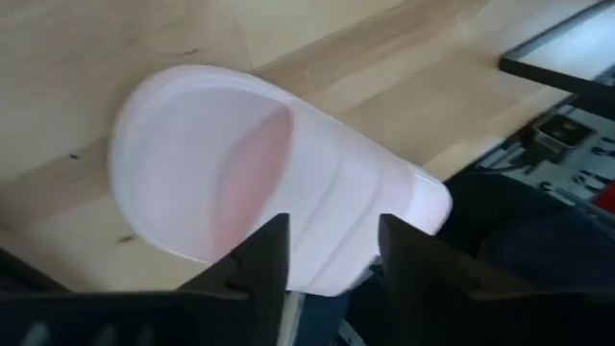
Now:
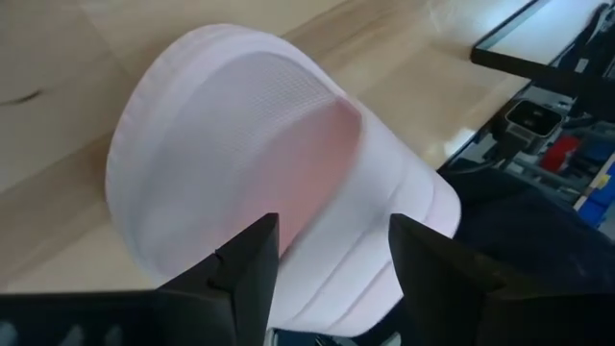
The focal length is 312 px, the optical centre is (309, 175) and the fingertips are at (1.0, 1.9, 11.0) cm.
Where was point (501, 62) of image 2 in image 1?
[531, 73]
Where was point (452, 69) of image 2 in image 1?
[479, 76]
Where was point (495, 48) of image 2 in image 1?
[525, 59]
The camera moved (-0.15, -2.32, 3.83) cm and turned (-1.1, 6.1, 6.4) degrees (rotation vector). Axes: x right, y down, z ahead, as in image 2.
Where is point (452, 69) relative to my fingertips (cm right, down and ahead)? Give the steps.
Same point in image 1: (479, 76)
Lens distortion: small
With the camera's turn undone = (479, 76) rotated by (1.1, -6.1, -6.4) degrees = (428, 58)
Shift in x = 428 - 452 = -24 px
Pixels from centre = 428 - 309 = 119 px
Depth = (focal length * move right - pixels from centre * move ahead) / shift = (312 * (-0.15) - 119 * 3.83) / (-24) = (-46.8 - 455.77) / (-24) = -502.57 / (-24) = 20.9 cm
Right of the camera = (x - centre x) * depth / focal length = (452 - 309) * 20.9 / 312 = 9.6 cm
Down from the camera = (y - centre y) * depth / focal length = (69 - 175) * 20.9 / 312 = -7.1 cm
Offset = (right, down, depth) - fingertips = (9.6, -7.1, 20.9) - (1.0, 1.9, 11.0) = (8.6, -9.0, 9.9) cm
Would closing now pinch that exact spot? no
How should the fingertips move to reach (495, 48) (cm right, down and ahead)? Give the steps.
Same point in image 1: (525, 59)
Lens distortion: small
With the camera's turn undone = (525, 59) rotated by (1.1, -6.1, -6.4) degrees = (467, 39)
Shift in x = 467 - 495 = -28 px
Pixels from centre = 467 - 309 = 158 px
Depth = (focal length * move right - pixels from centre * move ahead) / shift = (312 * (-0.15) - 158 * 3.83) / (-28) = (-46.8 - 605.14) / (-28) = -651.94 / (-28) = 23.3 cm
Right of the camera ~ 14.0 cm
Down from the camera ~ -9.6 cm
Offset = (right, down, depth) - fingertips = (14.0, -9.6, 23.3) - (1.0, 1.9, 11.0) = (13.0, -11.5, 12.3) cm
Would closing now pinch that exact spot? no
